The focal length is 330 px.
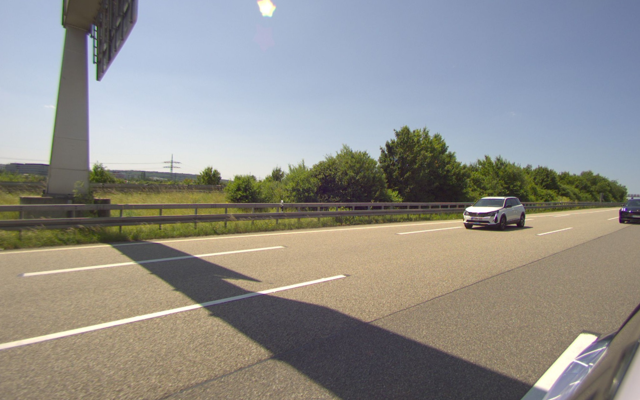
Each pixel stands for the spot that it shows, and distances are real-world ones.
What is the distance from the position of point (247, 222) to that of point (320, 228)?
347 centimetres

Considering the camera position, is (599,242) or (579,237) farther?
(579,237)

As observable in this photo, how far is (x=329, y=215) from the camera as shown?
17797 mm

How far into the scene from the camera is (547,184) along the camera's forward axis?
208ft

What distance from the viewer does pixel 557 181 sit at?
63920mm

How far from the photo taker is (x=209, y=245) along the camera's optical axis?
1029 centimetres

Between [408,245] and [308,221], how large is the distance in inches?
286

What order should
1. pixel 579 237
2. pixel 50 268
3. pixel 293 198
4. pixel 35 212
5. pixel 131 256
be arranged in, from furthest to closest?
pixel 293 198 > pixel 579 237 > pixel 35 212 > pixel 131 256 > pixel 50 268

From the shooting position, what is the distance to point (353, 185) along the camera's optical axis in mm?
22274

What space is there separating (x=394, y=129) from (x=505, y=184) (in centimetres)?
2233

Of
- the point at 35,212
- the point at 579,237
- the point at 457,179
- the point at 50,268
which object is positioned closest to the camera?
the point at 50,268

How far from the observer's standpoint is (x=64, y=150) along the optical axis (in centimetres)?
1213

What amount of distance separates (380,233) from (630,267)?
306 inches

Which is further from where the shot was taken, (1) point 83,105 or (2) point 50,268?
(1) point 83,105

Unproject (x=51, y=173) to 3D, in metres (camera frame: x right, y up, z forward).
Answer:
(-9.69, 0.91, 11.92)

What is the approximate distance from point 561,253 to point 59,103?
16957 millimetres

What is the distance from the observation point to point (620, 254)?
9.11 meters

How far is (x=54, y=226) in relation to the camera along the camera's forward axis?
33.7 ft

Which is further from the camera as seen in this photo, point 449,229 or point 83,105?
point 449,229

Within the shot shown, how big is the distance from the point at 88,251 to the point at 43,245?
1.97 m

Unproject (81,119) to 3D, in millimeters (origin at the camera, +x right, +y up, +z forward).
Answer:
(-8969, 2918, 12386)

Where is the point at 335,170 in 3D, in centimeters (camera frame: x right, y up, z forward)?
(104, 191, 2262)

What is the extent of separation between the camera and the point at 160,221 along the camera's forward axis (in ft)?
40.3
